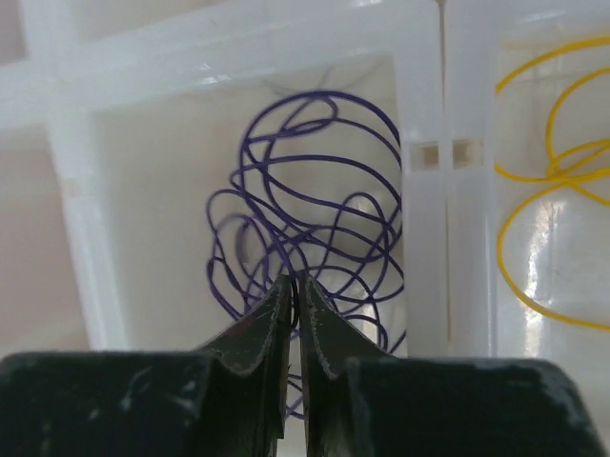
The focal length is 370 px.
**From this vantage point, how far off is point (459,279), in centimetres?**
9.3 centimetres.

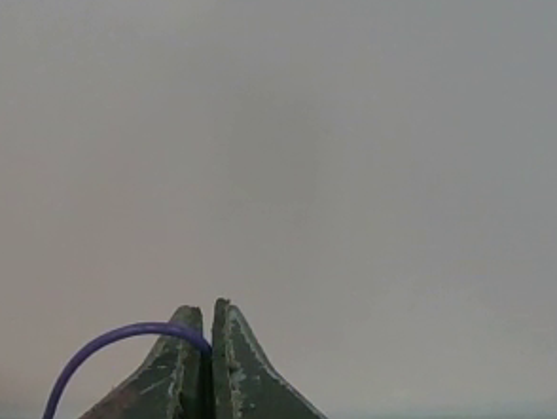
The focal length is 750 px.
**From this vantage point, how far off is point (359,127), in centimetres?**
49.0 centimetres.

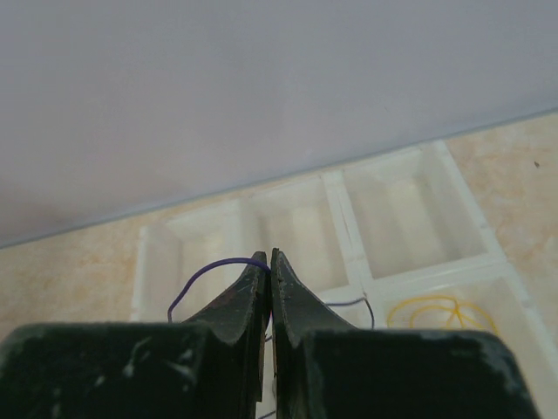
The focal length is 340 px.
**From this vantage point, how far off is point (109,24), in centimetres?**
31.6 centimetres.

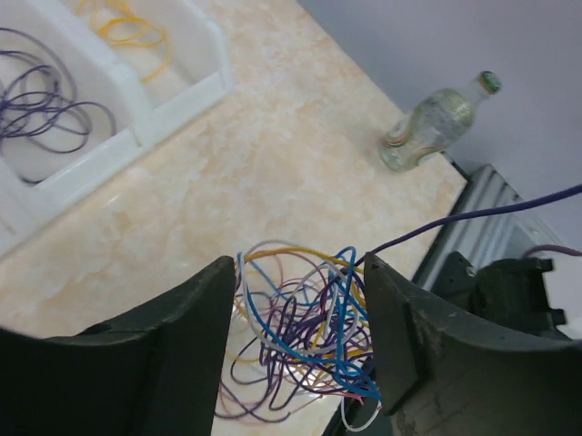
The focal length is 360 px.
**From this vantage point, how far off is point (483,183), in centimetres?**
59.2 centimetres.

